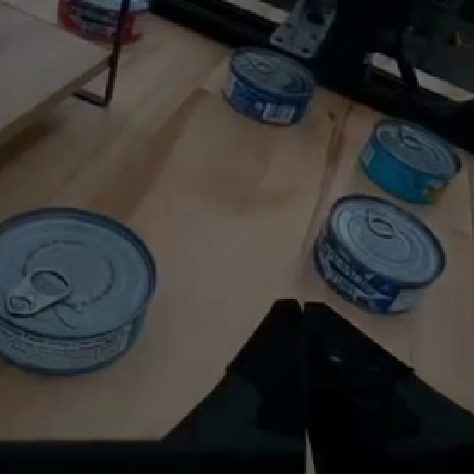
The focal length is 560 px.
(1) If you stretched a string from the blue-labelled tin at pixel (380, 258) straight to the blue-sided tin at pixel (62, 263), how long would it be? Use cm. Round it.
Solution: The blue-labelled tin at pixel (380, 258) and the blue-sided tin at pixel (62, 263) sit about 19 cm from each other.
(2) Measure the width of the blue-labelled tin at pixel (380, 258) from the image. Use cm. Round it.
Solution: The blue-labelled tin at pixel (380, 258) measures 8 cm across.
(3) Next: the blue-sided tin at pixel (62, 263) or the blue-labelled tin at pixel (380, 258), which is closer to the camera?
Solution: Looking at the blue-sided tin at pixel (62, 263) and the blue-labelled tin at pixel (380, 258), what sits nearer the lens is the blue-sided tin.
